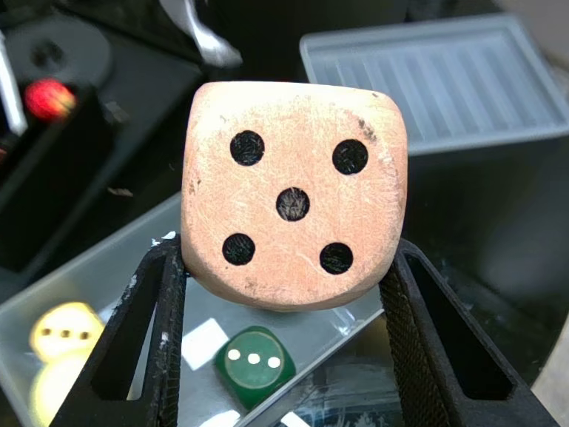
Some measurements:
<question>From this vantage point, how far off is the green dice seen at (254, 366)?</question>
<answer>Approximately 35 centimetres</answer>
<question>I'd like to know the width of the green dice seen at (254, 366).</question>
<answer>Approximately 5 centimetres</answer>
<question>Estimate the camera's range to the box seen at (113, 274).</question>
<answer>Approximately 40 centimetres</answer>
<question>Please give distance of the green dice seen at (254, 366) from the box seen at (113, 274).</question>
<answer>Approximately 14 centimetres</answer>
